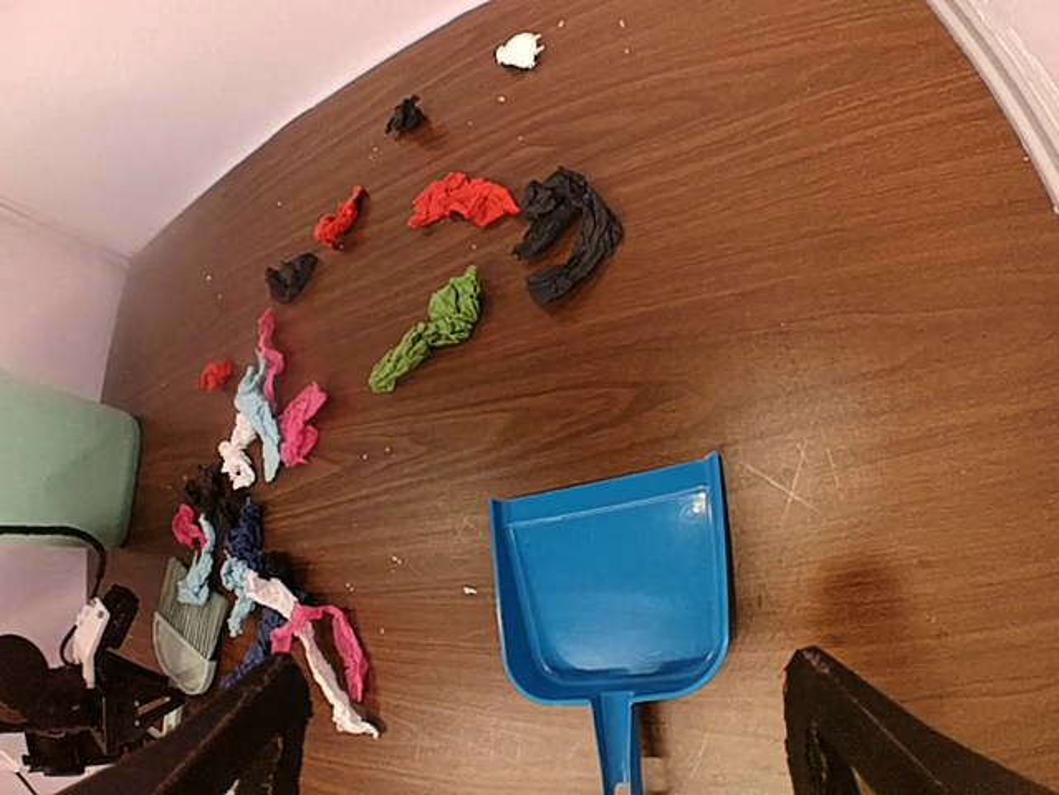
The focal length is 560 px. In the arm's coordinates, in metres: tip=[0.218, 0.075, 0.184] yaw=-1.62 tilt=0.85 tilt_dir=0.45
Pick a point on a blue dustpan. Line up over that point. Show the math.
Blue dustpan: pixel (621, 578)
Going straight down, the gripper lands at: (722, 610)
Offset right in the picture ≈ -0.053 m
Offset up in the picture ≈ 0.016 m
Picture right, in the arm's axes = (cos(yaw), sin(yaw)) = (cos(-1.62), sin(-1.62)) = (-0.049, -0.999)
Picture up, in the arm's axes = (-sin(yaw), cos(yaw)) = (0.999, -0.049)
Move = offset right * picture right + offset up * picture up = -0.053 * (-0.049, -0.999) + 0.016 * (0.999, -0.049) = (0.019, 0.052) m
Target = tip + move = (0.218, 0.075) + (0.019, 0.052) = (0.237, 0.127) m
Length of the move = sqrt(0.019^2 + 0.052^2) = 0.055 m
Lined up to begin with (within 0.02 m)? 0.055 >= 0.02, so no
